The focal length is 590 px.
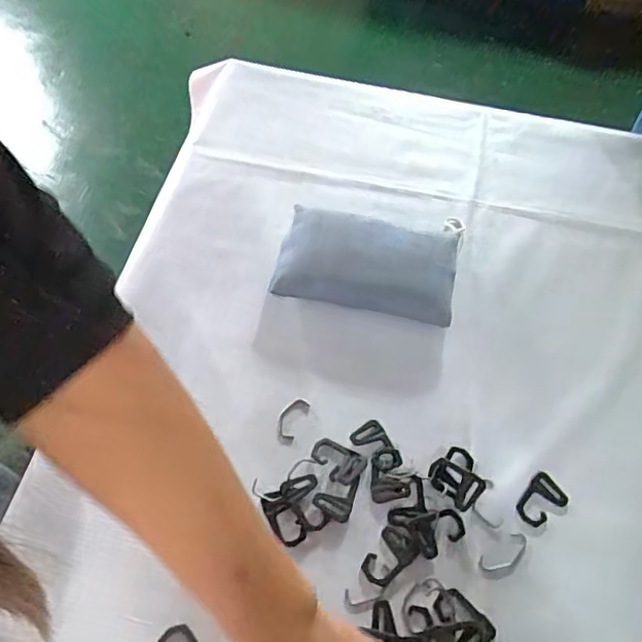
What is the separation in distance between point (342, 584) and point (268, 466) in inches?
4.06

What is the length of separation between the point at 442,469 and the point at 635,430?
18.1 centimetres

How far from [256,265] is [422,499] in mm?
263

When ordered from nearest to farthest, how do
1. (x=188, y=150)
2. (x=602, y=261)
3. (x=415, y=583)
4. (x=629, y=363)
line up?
(x=415, y=583)
(x=629, y=363)
(x=602, y=261)
(x=188, y=150)

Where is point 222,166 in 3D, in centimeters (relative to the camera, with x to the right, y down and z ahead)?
(-10.8, -17.0, 64.7)

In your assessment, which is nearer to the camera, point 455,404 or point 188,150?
point 455,404

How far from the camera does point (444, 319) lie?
21.27 inches

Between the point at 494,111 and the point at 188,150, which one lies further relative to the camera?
the point at 494,111

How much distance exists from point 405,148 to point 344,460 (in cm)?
37.4

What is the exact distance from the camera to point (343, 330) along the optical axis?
1.746ft

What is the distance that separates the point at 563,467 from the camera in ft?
1.591

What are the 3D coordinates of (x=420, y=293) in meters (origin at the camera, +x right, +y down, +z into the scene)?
(0.091, -0.025, 0.541)

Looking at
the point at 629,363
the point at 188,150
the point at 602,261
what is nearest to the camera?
the point at 629,363

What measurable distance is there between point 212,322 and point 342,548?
222 mm

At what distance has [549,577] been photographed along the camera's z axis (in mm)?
434

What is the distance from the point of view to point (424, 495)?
0.458m

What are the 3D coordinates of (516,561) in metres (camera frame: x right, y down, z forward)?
(0.146, 0.179, 0.438)

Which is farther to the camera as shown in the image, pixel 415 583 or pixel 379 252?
pixel 379 252

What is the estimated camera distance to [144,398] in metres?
0.261

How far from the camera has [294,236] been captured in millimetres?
552

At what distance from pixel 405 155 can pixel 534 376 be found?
11.36 inches

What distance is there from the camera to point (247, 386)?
19.58 inches

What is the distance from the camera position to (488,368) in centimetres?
53.0
